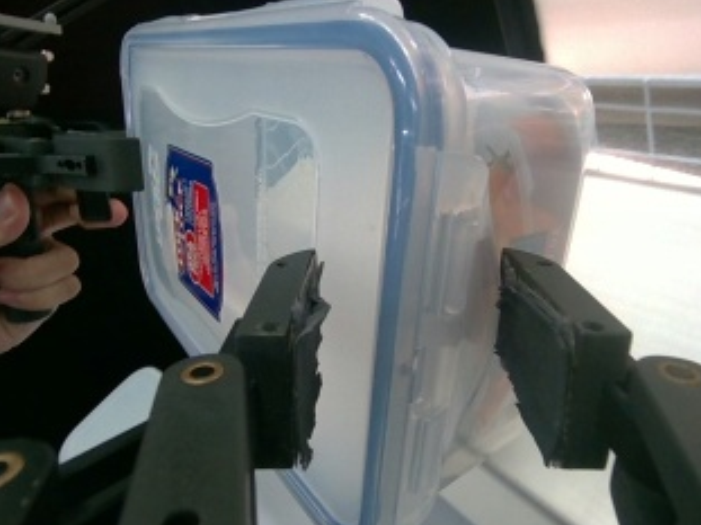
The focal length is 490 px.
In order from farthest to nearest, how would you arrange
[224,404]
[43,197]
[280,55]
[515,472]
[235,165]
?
[515,472], [43,197], [235,165], [280,55], [224,404]

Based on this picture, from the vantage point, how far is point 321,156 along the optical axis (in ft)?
0.351

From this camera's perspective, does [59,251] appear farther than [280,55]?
Yes

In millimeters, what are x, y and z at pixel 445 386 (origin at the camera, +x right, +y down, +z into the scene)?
(19, 25, 98)

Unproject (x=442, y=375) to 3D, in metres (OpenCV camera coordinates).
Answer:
(0.019, 0.023, 0.098)

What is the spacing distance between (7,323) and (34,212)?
7.3 centimetres

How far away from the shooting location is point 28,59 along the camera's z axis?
0.270m

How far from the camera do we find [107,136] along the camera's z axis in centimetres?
23.5

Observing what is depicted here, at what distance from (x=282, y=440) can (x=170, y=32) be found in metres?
0.173

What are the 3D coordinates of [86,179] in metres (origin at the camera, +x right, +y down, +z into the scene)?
(-0.126, -0.040, 0.238)

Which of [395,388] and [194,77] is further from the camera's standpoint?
[194,77]

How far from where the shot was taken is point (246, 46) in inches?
5.26

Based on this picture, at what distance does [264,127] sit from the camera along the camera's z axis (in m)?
0.139

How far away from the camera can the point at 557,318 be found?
0.245 ft

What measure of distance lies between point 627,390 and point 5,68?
12.43 inches

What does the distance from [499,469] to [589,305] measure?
0.309 meters

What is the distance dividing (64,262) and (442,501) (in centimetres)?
29.6

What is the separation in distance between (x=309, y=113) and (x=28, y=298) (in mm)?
251

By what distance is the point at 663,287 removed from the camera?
39.2cm

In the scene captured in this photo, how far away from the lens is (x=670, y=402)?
57 millimetres

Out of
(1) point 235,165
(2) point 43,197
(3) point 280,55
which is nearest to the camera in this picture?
(3) point 280,55

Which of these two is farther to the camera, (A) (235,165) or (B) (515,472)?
(B) (515,472)

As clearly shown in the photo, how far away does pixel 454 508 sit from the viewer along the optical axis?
0.341 metres
